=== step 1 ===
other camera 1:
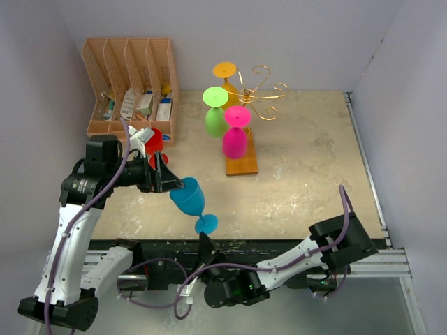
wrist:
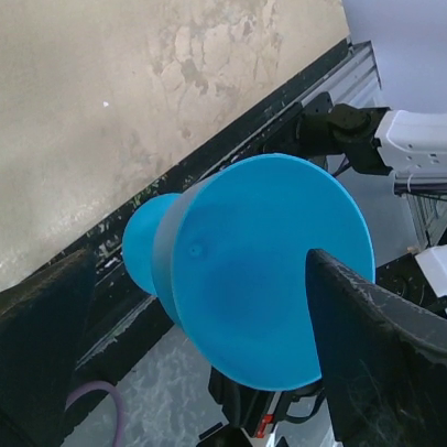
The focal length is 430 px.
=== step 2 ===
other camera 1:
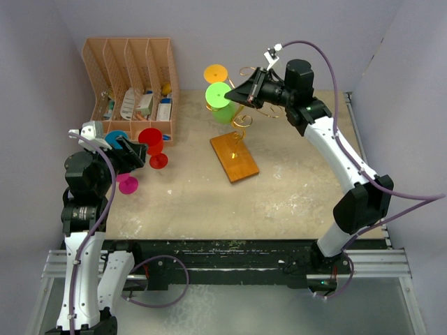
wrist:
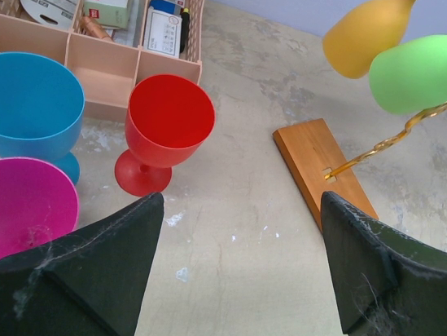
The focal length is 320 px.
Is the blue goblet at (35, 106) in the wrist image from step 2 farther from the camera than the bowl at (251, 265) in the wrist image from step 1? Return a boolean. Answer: True
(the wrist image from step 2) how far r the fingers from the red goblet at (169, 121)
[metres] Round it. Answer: 0.24 m
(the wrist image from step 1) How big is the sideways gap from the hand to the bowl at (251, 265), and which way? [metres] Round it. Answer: Right: 0.02 m
